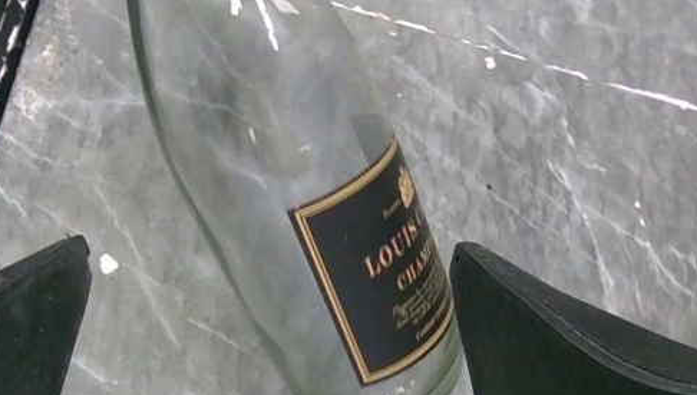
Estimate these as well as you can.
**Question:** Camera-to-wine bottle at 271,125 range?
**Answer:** 20.1 cm

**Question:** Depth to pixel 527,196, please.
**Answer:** 37.1 cm

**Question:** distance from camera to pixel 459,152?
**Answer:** 36.4 cm

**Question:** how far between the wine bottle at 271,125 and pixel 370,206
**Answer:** 4.3 cm

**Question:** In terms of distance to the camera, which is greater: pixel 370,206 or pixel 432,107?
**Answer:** pixel 432,107

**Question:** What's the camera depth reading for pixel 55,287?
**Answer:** 12.5 cm

